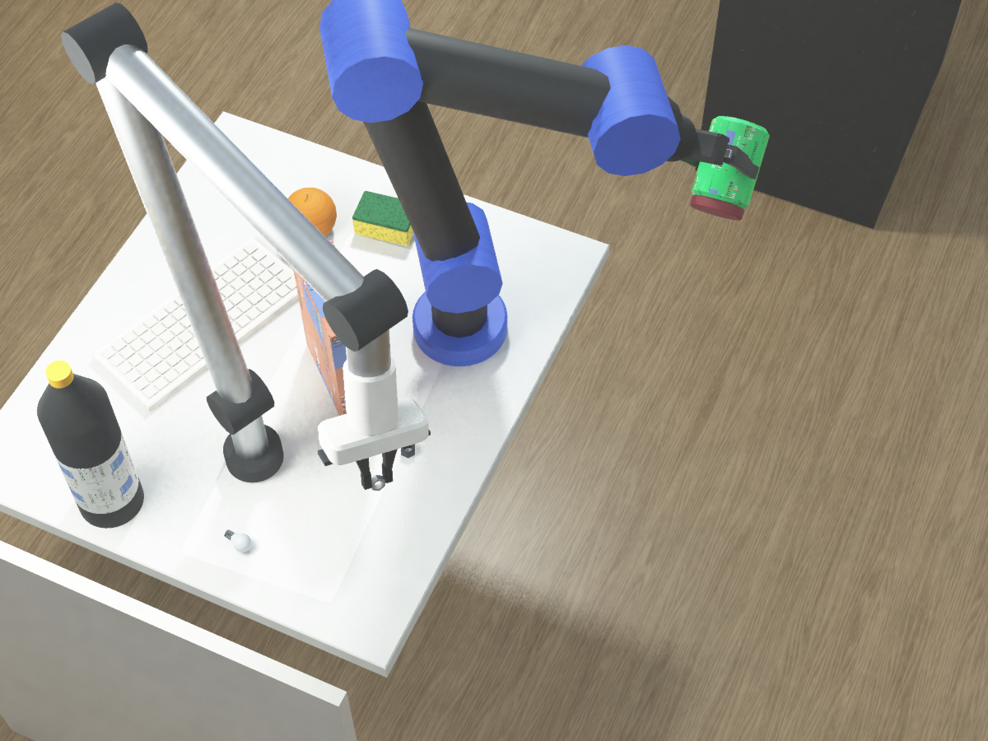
Taking depth into account, the jar at x=725, y=179 and the sponge at x=382, y=219 are 0.55 m apart.
The sponge at x=382, y=219 appears at a camera distance of 2.38 m.
From the viewpoint of this photo, the bottle at x=89, y=447 is 1.98 m away.
Seen from the camera, the jar at x=725, y=179 lies at a depth of 2.10 m.
Taking depth into account, the bulb at x=239, y=540 and the bottle at x=89, y=447 are 0.24 m apart.
Depth comparison of the bulb at x=239, y=540 and the surface at x=817, y=139: the farther is the surface at x=817, y=139.
The estimated distance from the surface at x=817, y=139 to the surface at x=494, y=121 is 0.70 m.
Between the surface at x=635, y=251 and the surface at x=281, y=144, the one that comes first in depth is the surface at x=281, y=144.
